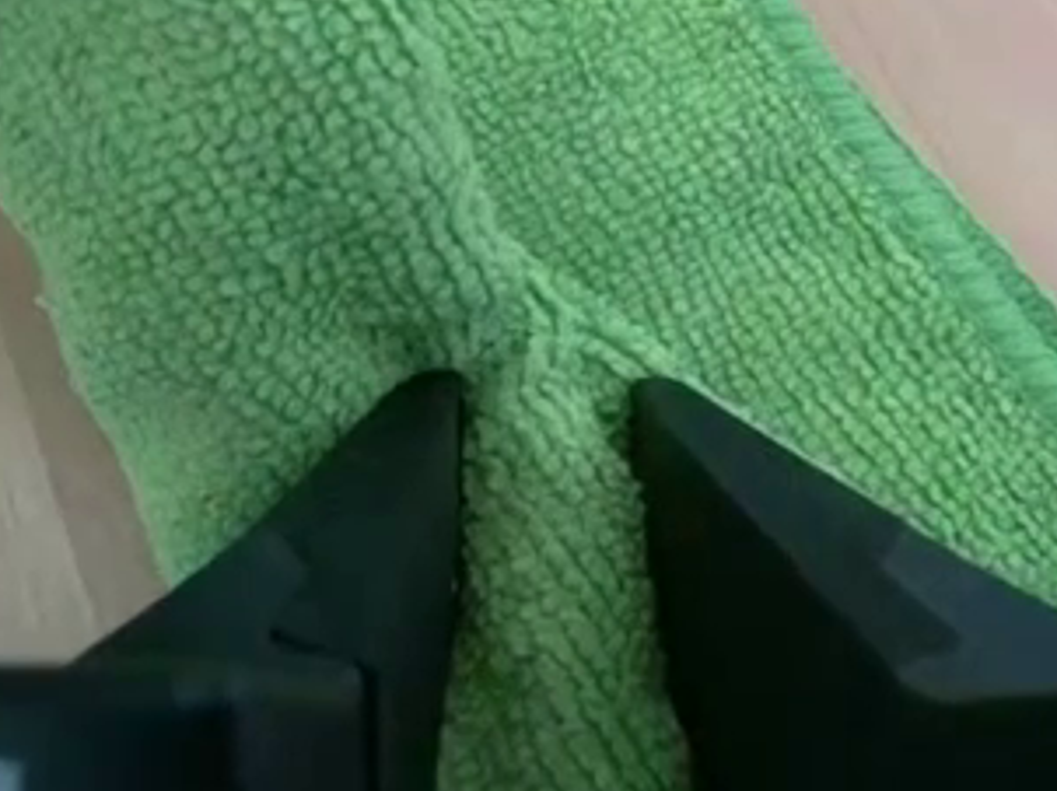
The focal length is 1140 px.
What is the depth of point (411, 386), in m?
0.10
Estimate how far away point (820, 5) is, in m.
0.12
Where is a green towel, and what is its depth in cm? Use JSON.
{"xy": [505, 323], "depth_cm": 10.2}
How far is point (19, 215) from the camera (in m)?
0.10
